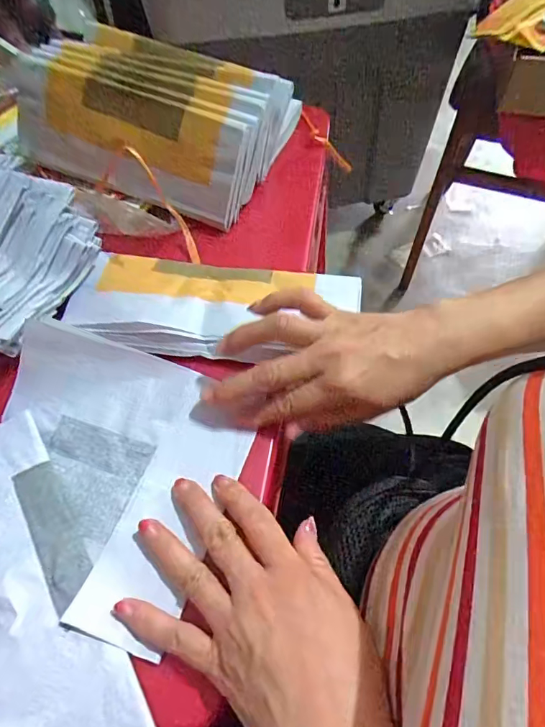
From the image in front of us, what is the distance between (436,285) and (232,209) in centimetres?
84.6

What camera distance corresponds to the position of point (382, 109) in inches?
38.40

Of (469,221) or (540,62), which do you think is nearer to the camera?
(540,62)

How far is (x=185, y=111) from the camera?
412 millimetres

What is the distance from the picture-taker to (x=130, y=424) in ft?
1.082

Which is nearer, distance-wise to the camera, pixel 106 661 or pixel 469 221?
pixel 106 661

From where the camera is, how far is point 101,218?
1.355 ft

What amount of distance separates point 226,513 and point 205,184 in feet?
0.983

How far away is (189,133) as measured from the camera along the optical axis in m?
0.417

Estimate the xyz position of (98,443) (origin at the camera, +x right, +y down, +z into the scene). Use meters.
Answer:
(-0.124, 0.057, 0.324)

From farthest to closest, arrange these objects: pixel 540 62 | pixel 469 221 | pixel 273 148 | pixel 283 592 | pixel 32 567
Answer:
1. pixel 469 221
2. pixel 540 62
3. pixel 273 148
4. pixel 32 567
5. pixel 283 592

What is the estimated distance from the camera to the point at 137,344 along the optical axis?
36.0 cm

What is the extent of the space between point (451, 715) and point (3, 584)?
243 millimetres

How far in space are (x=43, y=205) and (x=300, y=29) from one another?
0.658 meters

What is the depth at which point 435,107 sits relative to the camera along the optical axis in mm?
985

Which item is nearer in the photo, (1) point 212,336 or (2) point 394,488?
(2) point 394,488

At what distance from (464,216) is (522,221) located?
5.75 inches

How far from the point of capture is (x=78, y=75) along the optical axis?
0.428 m

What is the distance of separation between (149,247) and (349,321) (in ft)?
0.747

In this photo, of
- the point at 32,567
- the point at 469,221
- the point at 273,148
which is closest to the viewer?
the point at 32,567

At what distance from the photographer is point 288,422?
315 millimetres

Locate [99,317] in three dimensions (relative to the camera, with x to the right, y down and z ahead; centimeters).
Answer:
(-13.9, -3.7, 36.6)

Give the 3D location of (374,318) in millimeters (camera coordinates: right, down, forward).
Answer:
(72, -32, 323)
